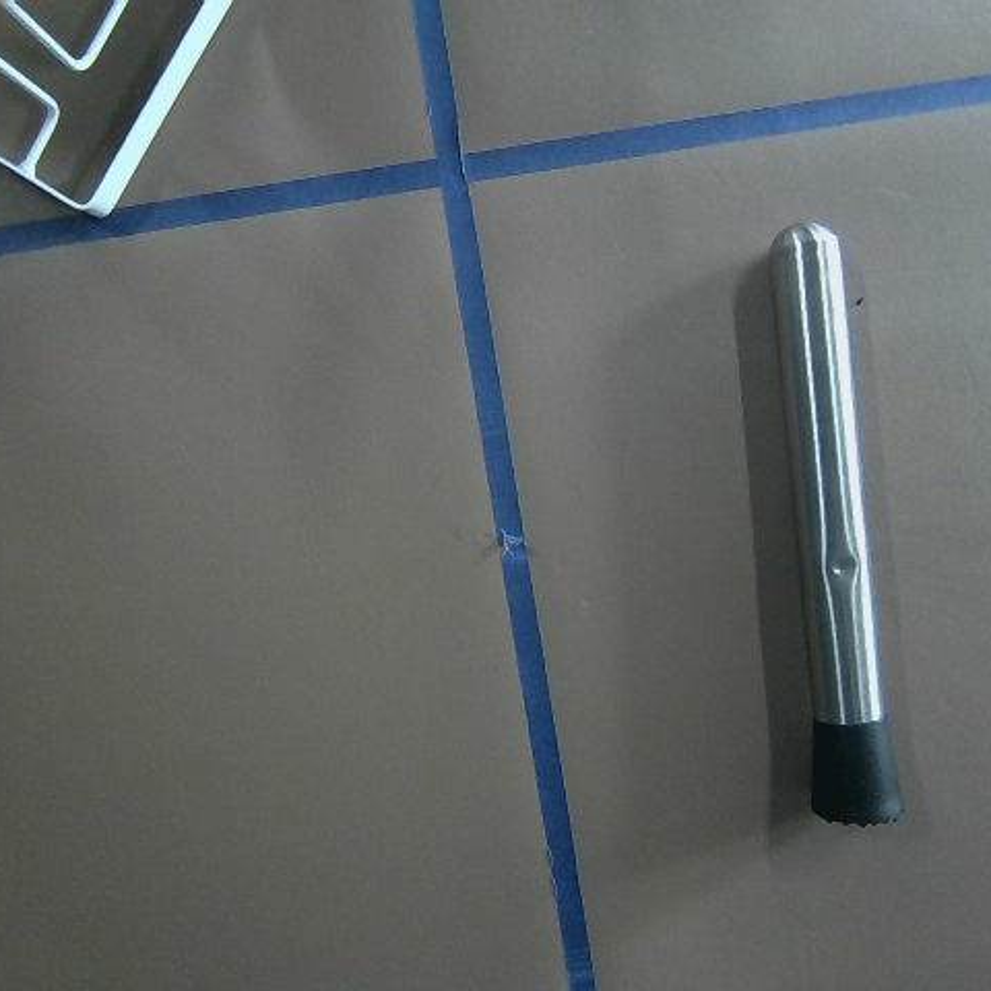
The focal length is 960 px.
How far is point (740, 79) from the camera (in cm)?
33.7
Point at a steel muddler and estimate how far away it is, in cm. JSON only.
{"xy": [828, 525], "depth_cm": 33.9}
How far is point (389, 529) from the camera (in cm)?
34.5
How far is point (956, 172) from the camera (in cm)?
34.1
